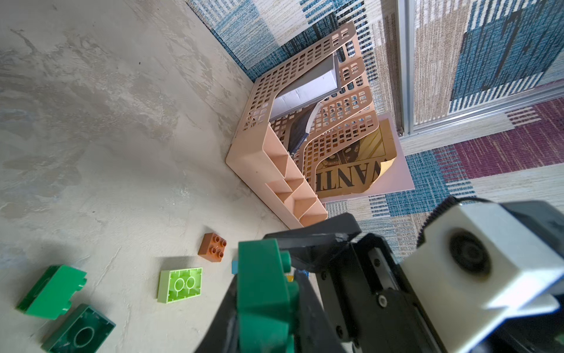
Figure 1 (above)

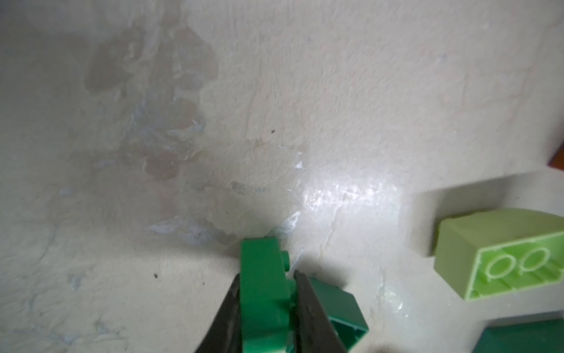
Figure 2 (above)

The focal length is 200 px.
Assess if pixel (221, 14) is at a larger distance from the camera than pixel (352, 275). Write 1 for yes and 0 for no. 0
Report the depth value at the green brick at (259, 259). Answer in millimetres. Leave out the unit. 87
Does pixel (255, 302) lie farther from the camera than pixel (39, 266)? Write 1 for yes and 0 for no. 0
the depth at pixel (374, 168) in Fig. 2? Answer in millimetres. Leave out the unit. 89
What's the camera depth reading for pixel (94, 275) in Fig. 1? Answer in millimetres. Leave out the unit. 189
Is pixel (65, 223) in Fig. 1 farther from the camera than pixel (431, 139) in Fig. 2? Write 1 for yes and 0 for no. 1
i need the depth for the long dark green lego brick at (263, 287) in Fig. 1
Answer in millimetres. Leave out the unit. 71
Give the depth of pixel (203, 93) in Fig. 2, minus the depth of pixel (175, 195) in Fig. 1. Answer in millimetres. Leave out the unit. -204
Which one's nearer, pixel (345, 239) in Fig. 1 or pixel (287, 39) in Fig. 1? pixel (345, 239) in Fig. 1
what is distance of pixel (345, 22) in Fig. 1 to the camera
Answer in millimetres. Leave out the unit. 457
